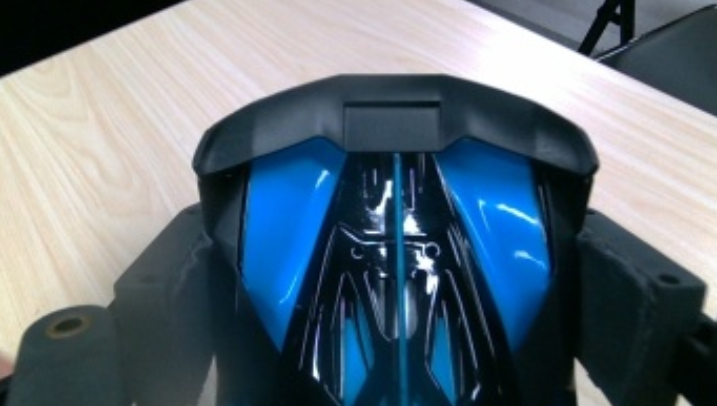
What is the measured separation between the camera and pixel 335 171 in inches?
3.00

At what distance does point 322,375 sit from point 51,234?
288mm

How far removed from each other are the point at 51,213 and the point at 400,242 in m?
0.309

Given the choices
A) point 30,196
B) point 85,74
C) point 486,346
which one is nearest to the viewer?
point 486,346

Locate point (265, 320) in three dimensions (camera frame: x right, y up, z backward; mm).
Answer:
(-15, -19, -74)

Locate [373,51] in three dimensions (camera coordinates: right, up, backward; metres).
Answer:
(0.013, 0.131, -0.396)

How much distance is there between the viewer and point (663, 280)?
0.068 m

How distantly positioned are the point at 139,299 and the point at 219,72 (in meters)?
0.361

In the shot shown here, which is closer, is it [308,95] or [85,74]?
[308,95]

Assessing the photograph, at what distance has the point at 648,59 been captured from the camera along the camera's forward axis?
29.36 inches

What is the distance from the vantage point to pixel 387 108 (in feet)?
0.249

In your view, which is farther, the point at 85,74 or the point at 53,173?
the point at 85,74

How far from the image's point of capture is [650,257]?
7.3 cm

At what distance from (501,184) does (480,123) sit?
1.1 cm

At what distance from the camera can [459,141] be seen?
0.077 m

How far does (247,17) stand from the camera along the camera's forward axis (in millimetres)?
440

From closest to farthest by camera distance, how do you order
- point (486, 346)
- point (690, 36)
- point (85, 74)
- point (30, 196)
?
point (486, 346)
point (30, 196)
point (85, 74)
point (690, 36)

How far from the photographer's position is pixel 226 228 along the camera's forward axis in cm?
7.6

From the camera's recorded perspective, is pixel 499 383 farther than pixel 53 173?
No

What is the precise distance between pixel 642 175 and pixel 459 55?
0.169m

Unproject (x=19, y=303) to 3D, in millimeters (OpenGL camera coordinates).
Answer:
(-197, -59, -257)

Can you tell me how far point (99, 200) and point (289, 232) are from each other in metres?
0.281

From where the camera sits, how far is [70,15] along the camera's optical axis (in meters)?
0.689
